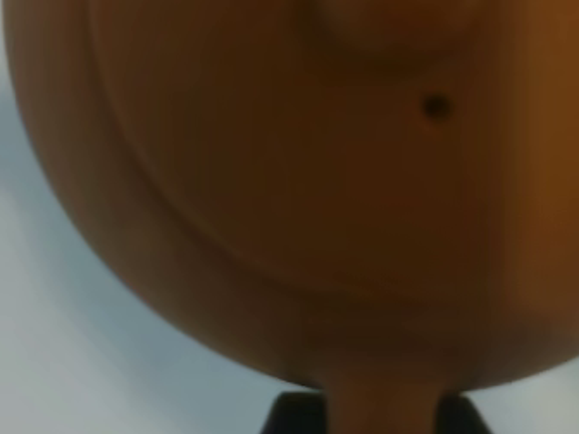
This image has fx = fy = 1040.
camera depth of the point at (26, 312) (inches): 12.3
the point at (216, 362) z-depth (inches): 11.4
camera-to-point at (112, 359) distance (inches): 12.0
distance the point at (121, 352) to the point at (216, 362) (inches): 1.2
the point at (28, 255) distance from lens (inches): 12.3
